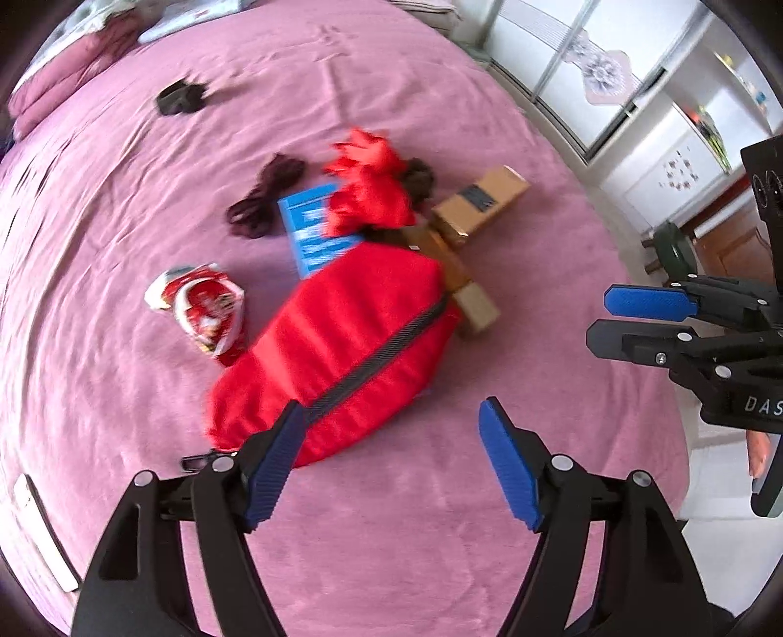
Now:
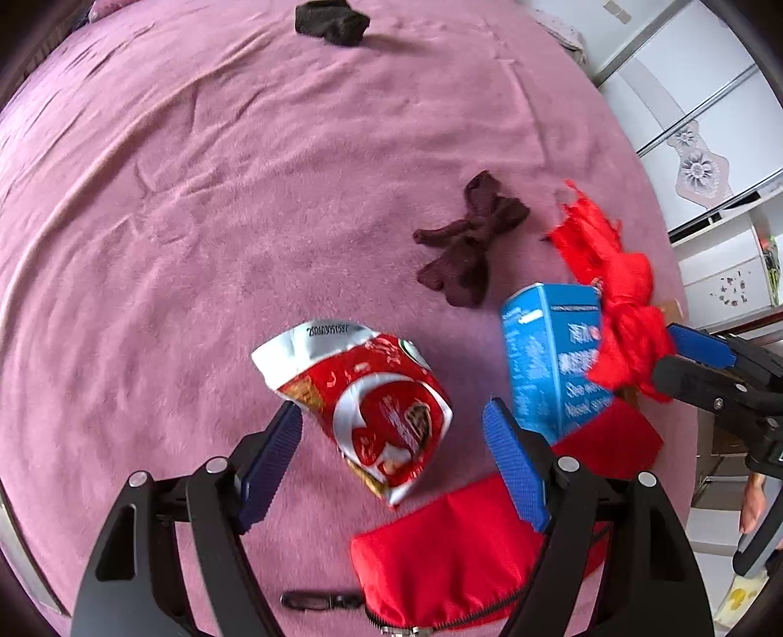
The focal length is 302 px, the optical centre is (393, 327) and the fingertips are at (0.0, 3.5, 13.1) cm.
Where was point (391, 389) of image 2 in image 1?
[202, 287]
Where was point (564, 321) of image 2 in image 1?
[301, 211]
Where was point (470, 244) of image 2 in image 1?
[252, 201]
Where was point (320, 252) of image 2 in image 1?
[181, 242]
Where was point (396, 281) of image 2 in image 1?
[221, 240]
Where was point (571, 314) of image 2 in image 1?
[309, 205]
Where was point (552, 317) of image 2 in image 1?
[291, 213]
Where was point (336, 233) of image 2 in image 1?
[189, 229]
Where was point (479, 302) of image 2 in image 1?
[269, 231]
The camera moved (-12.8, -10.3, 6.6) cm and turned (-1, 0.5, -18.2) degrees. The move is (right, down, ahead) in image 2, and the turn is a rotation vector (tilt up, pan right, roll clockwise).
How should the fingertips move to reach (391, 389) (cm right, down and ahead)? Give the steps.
Match in image 1: (202, 287)
Lens distortion: too large to triangulate
Depth ≈ 12.4 cm
Right of the camera = (x - centre x) · depth / focal length = (391 - 393) · 12.4 / 302 = -0.1 cm
Down from the camera = (y - centre y) · depth / focal length = (389 - 327) · 12.4 / 302 = 2.5 cm
From the fingertips = (right, down, depth) - fingertips = (-0.1, 2.5, 12.4) - (0.0, 3.5, 13.1) = (-0.1, -1.0, -0.7) cm
Would the fingertips close on that exact spot? maybe
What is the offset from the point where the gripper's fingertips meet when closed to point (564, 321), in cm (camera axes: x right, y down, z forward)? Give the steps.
Match in image 1: (301, 211)
Lens distortion: too large to triangulate
Depth ≈ 13.8 cm
Right of the camera ≈ 8.9 cm
Down from the camera ≈ -0.3 cm
From the fingertips = (right, down, depth) - fingertips = (8.9, -0.3, 13.8) - (0.0, 3.5, 13.1) = (8.9, -3.8, 0.7) cm
Would the fingertips close on that exact spot? no
